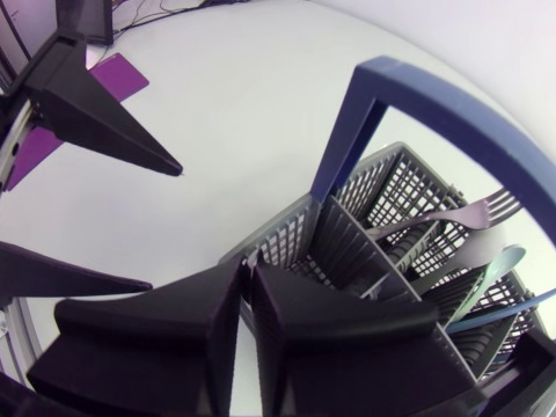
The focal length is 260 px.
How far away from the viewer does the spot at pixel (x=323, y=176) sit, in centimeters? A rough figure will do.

13

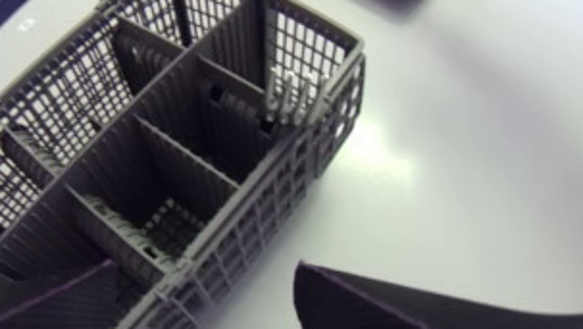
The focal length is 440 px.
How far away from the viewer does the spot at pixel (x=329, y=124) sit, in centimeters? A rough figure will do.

23

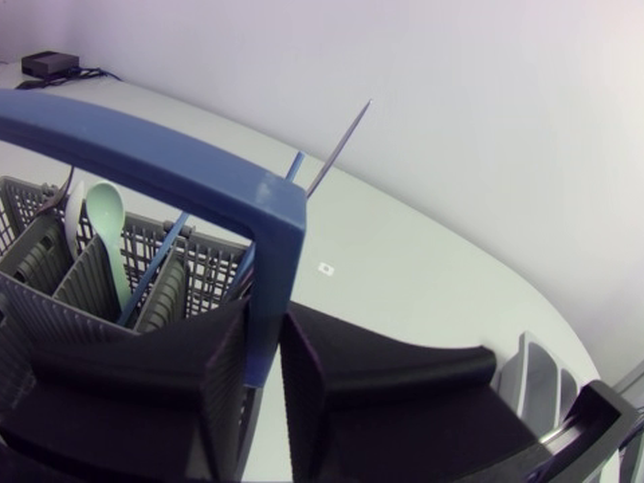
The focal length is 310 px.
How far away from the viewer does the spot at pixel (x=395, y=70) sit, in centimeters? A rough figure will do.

46

